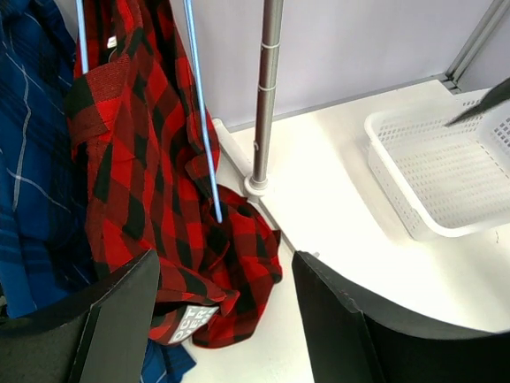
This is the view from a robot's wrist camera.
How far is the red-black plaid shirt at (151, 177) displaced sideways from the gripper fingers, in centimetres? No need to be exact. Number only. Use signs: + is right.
-9
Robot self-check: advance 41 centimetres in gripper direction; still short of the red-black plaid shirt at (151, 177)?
No.
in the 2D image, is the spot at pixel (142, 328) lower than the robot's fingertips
Yes.
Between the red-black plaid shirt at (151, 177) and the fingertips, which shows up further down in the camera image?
The fingertips.
